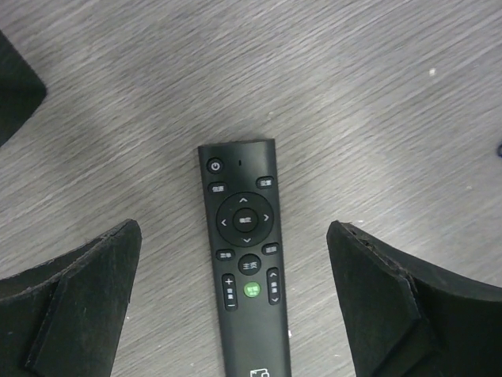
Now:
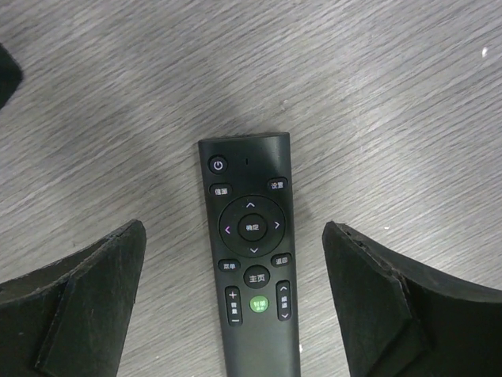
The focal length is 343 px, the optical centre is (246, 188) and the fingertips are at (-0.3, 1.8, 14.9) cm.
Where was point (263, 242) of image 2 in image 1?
[254, 233]
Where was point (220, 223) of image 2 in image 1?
[217, 217]
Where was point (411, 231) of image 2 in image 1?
[382, 224]
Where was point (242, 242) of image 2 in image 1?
[237, 233]
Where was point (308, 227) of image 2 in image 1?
[293, 222]
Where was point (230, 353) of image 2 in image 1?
[227, 338]
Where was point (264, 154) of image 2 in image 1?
[254, 157]
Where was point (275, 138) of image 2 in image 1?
[263, 143]
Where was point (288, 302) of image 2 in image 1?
[277, 287]
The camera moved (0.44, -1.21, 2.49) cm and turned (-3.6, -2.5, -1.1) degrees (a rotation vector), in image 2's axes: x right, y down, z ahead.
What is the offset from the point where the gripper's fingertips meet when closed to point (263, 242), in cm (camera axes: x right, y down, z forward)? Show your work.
In image 1: (254, 233)
Lens distortion: small
Without the rotation = (254, 233) rotated by (3.6, 2.5, 1.1) degrees = (268, 212)
Shift in y = 212 - 242 = -30 px
Pixels from centre = 212 - 188 = 24 px
Depth = (focal length * move down - pixels from centre * move ahead) / shift = (343 * (-1.21) - 24 * 2.49) / (-30) = (-415.03 - 59.76) / (-30) = -474.79 / (-30) = 15.8 cm
Right of the camera = (x - centre x) * depth / focal length = (263 - 246) * 15.8 / 343 = 0.8 cm
Down from the camera = (y - centre y) * depth / focal length = (242 - 188) * 15.8 / 343 = 2.5 cm
Offset = (right, down, depth) - fingertips = (0.8, 2.5, 15.8) - (-0.3, 1.8, 14.9) = (1.1, 0.7, 0.9) cm
If I closed now, would that point be between the fingertips? maybe
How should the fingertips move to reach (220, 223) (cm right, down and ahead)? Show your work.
In image 1: (217, 217)
Lens distortion: small
Without the rotation = (217, 217) rotated by (3.6, 2.5, 1.1) degrees = (232, 195)
Shift in y = 195 - 223 = -28 px
Pixels from centre = 195 - 188 = 7 px
Depth = (focal length * move down - pixels from centre * move ahead) / shift = (343 * (-1.21) - 7 * 2.49) / (-28) = (-415.03 - 17.43) / (-28) = -432.46 / (-28) = 15.4 cm
Right of the camera = (x - centre x) * depth / focal length = (220 - 246) * 15.4 / 343 = -1.2 cm
Down from the camera = (y - centre y) * depth / focal length = (223 - 188) * 15.4 / 343 = 1.6 cm
Offset = (right, down, depth) - fingertips = (-1.2, 1.6, 15.4) - (-0.3, 1.8, 14.9) = (-0.9, -0.2, 0.5) cm
If I closed now, would that point be between the fingertips? maybe
